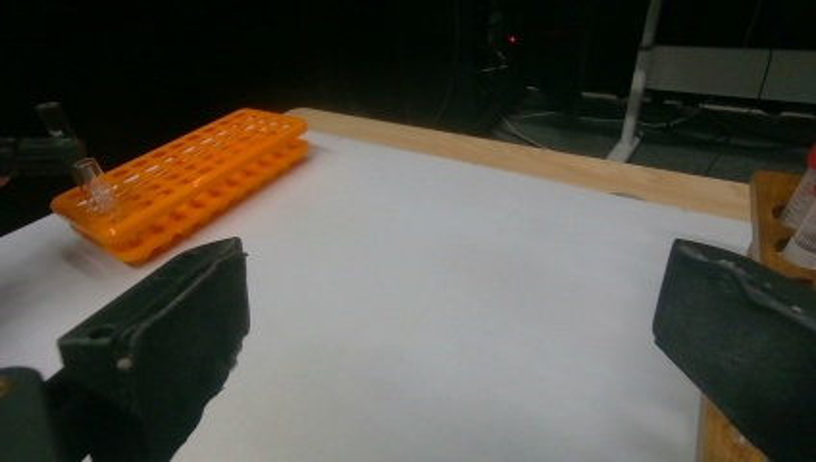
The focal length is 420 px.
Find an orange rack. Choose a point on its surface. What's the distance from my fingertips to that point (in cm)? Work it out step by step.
Where the fingertips would meet: at (440, 254), depth ≈ 11.2 cm
Orange rack: at (174, 187), depth ≈ 39.9 cm
Ahead = object depth - fingertip depth = 39.9 - 11.2 = 28.7 cm
Right of the fingertips ≈ -23.2 cm
Down from the fingertips ≈ -4.7 cm
Total distance = √(ahead² + right² + down²) = √(28.7² + (-23.2)² + (-4.7)²) = 37.2 cm
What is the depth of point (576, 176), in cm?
45.2
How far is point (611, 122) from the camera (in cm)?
184.2
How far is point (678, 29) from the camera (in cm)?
150.7
